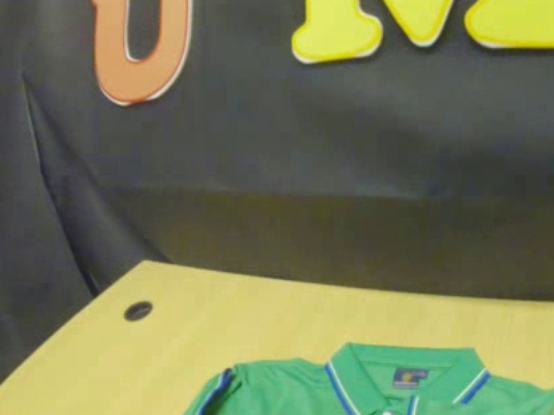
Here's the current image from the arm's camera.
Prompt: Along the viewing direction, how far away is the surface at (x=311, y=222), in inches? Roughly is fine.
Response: about 22 in

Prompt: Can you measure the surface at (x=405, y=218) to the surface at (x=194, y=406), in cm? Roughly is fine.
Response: about 34 cm

